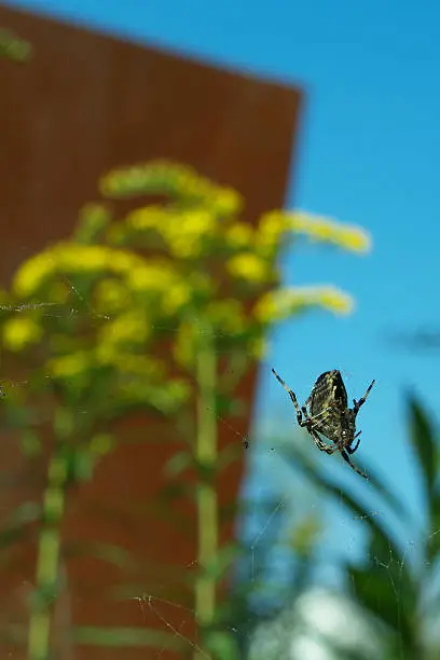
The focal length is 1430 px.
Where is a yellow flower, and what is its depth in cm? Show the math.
Position in the image: (300, 302)
Opposite edges: (253, 307), (349, 297)
Size in pixels = sqrt((349 - 253)^2 + (307 - 297)^2) = 97 px
Real size: about 4.1 cm
Distance from the camera = focal length * real size / size in pixels = 1430 * 4.1 / 97 = 60.4 cm
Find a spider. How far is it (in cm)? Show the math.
Position in the image: (330, 414)
Opposite edges: (274, 369), (367, 479)
Size in pixels = sqrt((367 - 274)^2 + (479 - 369)^2) = 144 px
Real size: about 2.9 cm
Distance from the camera = focal length * real size / size in pixels = 1430 * 2.9 / 144 = 28.8 cm
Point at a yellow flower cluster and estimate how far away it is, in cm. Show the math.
Position in the image: (170, 186)
Opposite edges: (102, 177), (241, 197)
Size in pixels = sqrt((241 - 102)^2 + (197 - 177)^2) = 140 px
Real size: about 6.7 cm
Distance from the camera = focal length * real size / size in pixels = 1430 * 6.7 / 140 = 68.4 cm
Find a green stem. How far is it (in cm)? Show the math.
Position in the image: (207, 484)
Opposite edges: (204, 659), (207, 326)
Size in pixels = sqrt((207 - 204)^2 + (659 - 326)^2) = 333 px
Real size: about 14.7 cm
Distance from the camera = focal length * real size / size in pixels = 1430 * 14.7 / 333 = 63.1 cm
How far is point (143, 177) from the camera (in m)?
0.69
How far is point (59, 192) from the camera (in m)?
0.84
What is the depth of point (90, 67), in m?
0.84
